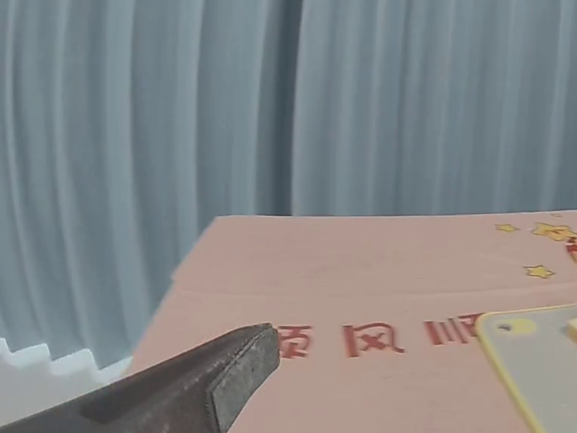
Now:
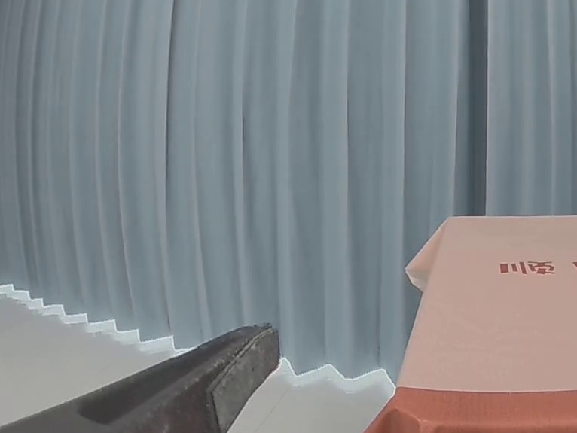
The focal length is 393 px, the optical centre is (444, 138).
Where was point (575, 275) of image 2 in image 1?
[340, 358]
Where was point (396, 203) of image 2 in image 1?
[188, 177]
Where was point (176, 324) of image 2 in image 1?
out of view
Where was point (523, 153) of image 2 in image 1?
[338, 123]
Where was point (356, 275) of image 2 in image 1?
[149, 260]
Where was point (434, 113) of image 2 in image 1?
[234, 69]
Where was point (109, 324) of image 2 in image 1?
out of view
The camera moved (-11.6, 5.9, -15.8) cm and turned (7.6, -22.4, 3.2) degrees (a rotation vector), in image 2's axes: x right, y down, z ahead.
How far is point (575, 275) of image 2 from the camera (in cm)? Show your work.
In image 1: (340, 358)
Lens distortion: too large to triangulate
Depth ≈ 42.7 cm
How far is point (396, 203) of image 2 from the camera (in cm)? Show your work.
In image 1: (188, 177)
Lens distortion: too large to triangulate
Depth ≈ 126.0 cm
